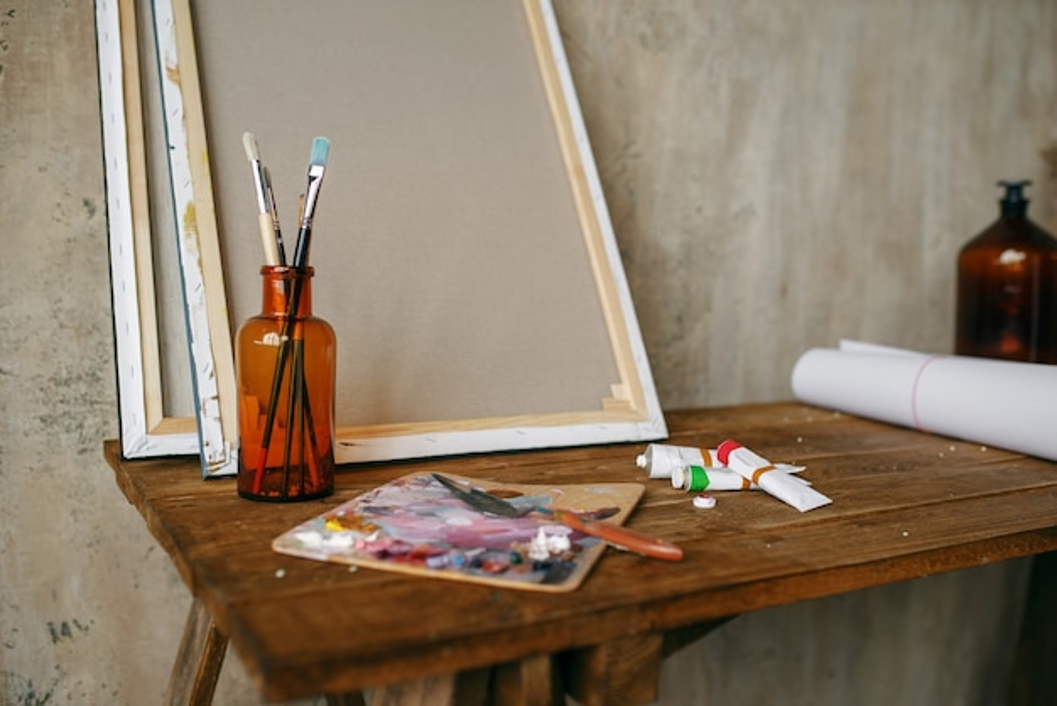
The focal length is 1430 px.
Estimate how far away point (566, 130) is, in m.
1.402
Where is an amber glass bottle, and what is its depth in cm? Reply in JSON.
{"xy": [286, 394], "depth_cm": 108.1}
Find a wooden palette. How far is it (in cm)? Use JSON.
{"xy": [465, 534], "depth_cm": 99.6}
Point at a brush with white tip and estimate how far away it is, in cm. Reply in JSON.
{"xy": [262, 201], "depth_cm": 109.8}
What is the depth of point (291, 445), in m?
1.085
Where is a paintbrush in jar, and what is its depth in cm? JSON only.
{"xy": [294, 333], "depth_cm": 108.4}
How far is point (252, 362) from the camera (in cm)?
108.4
